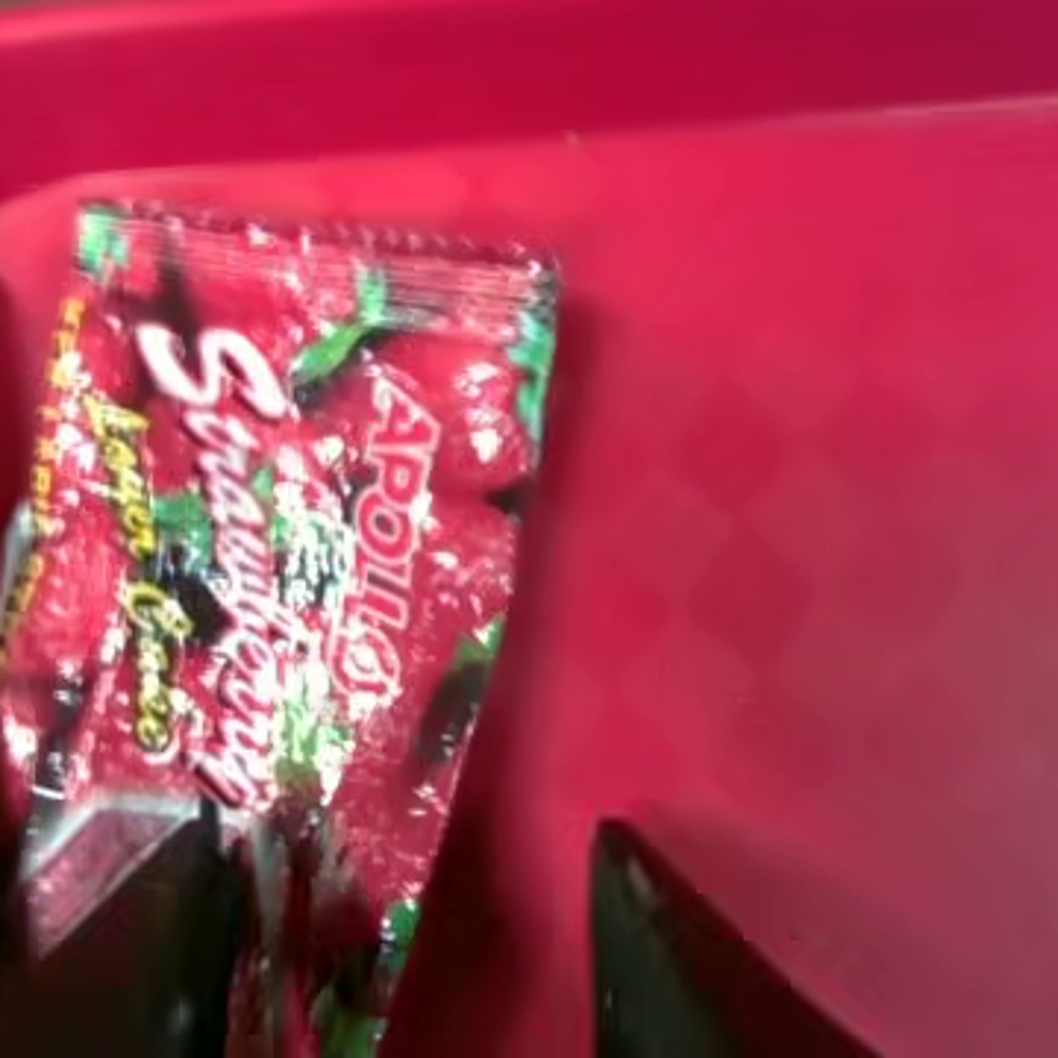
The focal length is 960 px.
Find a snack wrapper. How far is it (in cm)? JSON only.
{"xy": [260, 553], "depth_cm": 10.5}
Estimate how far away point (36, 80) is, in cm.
11.2
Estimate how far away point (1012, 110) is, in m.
0.125
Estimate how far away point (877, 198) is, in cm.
12.3
